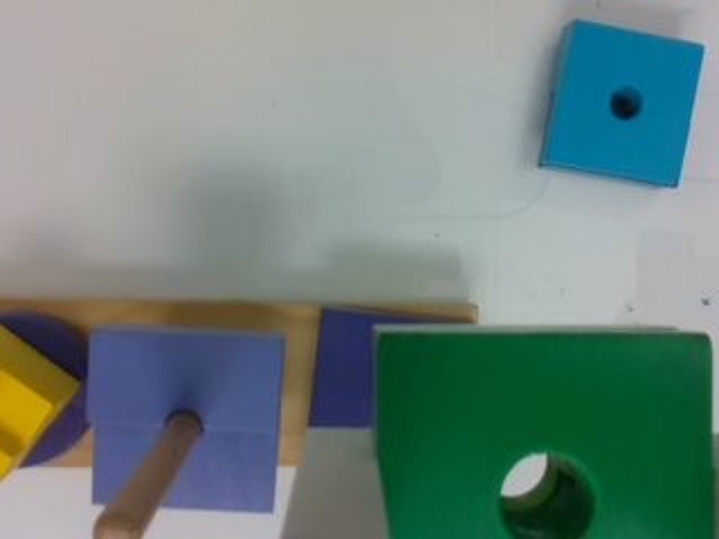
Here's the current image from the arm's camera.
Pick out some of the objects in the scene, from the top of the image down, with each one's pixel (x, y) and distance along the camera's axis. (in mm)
blue square block: [621, 102], 358 mm
wooden peg board: [299, 322], 349 mm
dark purple round block: [48, 335], 324 mm
purple rectangular block: [344, 367], 339 mm
purple rectangular block: [140, 373], 276 mm
blue square block: [140, 376], 276 mm
yellow block: [34, 391], 295 mm
purple rectangular block: [223, 470], 290 mm

